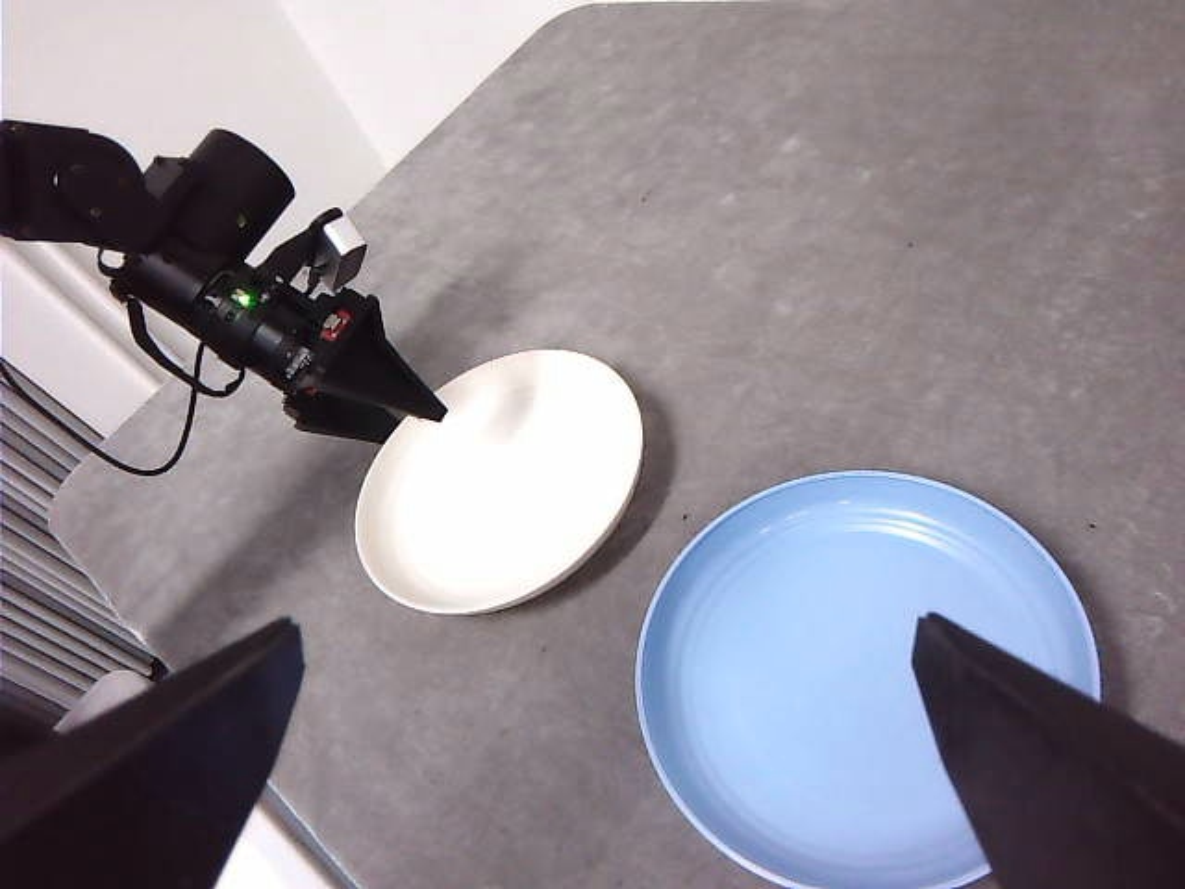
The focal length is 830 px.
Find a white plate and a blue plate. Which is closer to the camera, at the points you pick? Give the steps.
White plate: pixel (491, 500), depth ≈ 53.6 cm
Blue plate: pixel (787, 736), depth ≈ 38.1 cm
Compare the depths: 38.1 < 53.6
Closer: blue plate
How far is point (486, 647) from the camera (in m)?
0.478
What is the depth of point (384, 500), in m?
0.554
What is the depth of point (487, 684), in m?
0.462
